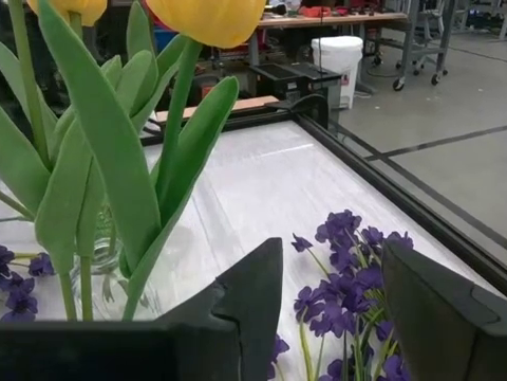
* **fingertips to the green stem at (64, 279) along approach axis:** 1.6 inches
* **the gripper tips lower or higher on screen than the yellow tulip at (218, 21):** lower
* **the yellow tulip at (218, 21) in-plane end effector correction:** 1.2 inches left; 2.6 inches up
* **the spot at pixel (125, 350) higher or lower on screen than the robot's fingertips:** lower
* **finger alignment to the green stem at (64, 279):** 4.9 inches left; 1.6 inches down
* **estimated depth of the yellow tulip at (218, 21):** 3.3 inches
